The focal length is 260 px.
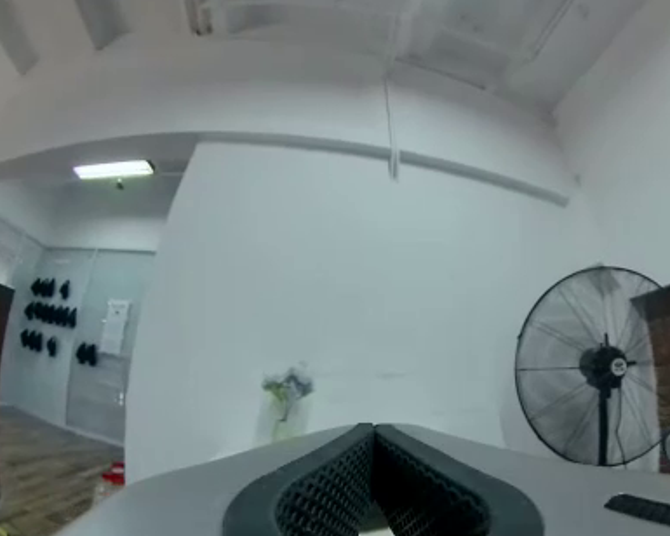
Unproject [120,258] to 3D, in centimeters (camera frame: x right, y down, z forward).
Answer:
(-286.2, -18.6, 308.9)

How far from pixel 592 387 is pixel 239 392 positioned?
4.527ft

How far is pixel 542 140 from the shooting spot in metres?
1.557

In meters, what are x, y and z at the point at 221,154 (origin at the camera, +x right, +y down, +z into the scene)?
(-0.592, -0.597, 1.305)

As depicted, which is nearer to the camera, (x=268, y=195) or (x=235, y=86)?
(x=268, y=195)

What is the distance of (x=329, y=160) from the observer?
51.97 inches

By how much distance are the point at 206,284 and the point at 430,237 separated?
99.8 centimetres

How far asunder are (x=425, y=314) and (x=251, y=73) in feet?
5.937

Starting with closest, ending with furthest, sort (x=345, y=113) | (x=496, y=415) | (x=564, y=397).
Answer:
(x=564, y=397) < (x=496, y=415) < (x=345, y=113)

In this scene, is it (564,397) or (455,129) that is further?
(455,129)

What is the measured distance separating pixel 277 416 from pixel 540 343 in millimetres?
1028

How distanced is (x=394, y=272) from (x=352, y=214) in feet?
1.074

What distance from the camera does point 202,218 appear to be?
114.3 centimetres

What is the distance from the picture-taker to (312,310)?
100.9 cm

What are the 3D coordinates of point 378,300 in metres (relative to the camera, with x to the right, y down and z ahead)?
(0.174, 0.129, 1.042)

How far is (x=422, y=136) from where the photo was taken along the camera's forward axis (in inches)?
54.40

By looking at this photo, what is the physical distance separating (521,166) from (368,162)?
3.254 ft

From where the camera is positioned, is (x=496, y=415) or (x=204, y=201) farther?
(x=204, y=201)

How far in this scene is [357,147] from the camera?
133.0 centimetres

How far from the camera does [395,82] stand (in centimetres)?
159.8

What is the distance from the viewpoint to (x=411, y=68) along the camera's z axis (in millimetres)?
1703

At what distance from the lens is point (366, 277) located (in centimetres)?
107.9

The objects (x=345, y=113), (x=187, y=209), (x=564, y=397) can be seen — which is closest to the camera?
(x=564, y=397)
